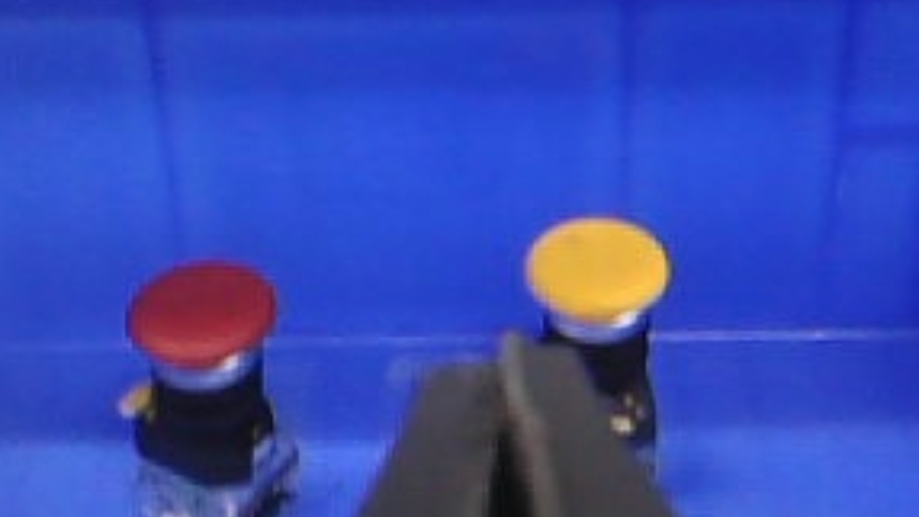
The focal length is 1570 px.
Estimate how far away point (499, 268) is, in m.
0.482
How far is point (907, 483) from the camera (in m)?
0.442
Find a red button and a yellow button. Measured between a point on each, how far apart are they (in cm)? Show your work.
Red button: at (200, 313), depth ≈ 40.1 cm
Yellow button: at (592, 271), depth ≈ 40.8 cm
Gap in the image plane ≈ 10.1 cm
Depth gap = 40.8 - 40.1 = 0.7 cm
Straight-line distance = sqrt(gap in the image plane^2 + depth gap^2) = sqrt(10.1^2 + 0.7^2) = 10.1 cm
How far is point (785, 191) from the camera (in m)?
0.469
